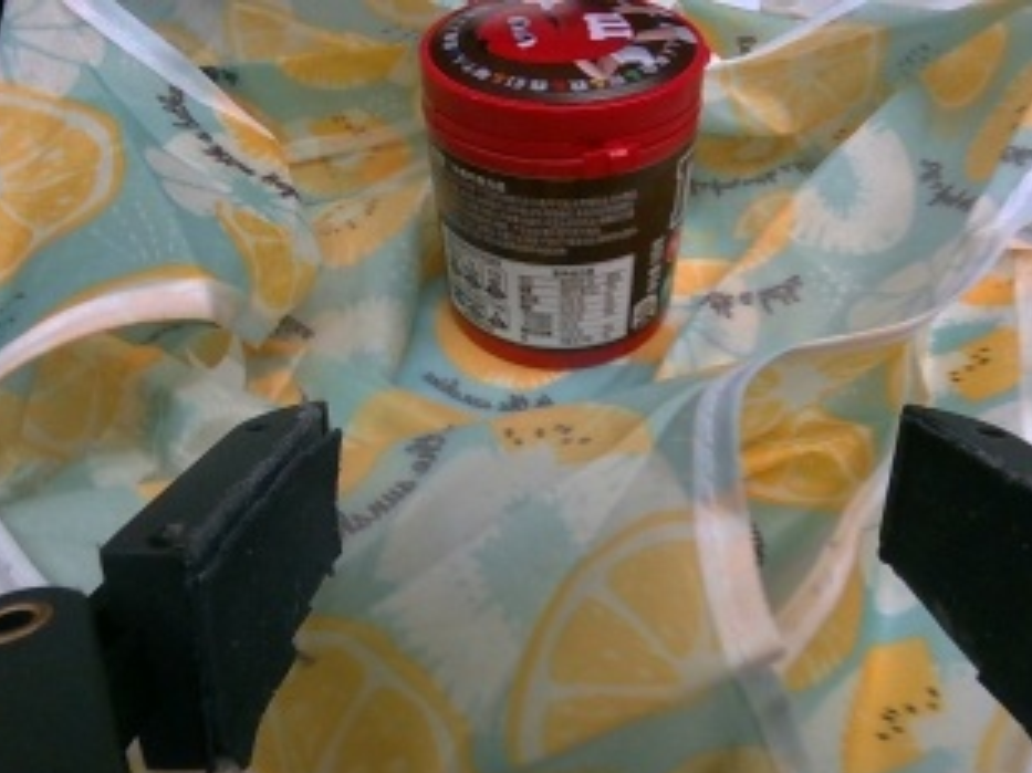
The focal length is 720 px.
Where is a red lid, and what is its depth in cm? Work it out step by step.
Location: (562, 157)
Edge pixels: (426, 87), (698, 87)
Span in pixels = 698 - 426 = 272 px
True span ~ 5.7 cm
Distance = focal length * true span / span in pixels = 720 * 5.7 / 272 = 15.1 cm
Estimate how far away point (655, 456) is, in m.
0.109
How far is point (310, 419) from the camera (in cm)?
8.7
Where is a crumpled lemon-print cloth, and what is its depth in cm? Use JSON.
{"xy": [575, 565], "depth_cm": 10.0}
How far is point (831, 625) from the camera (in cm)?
13.0
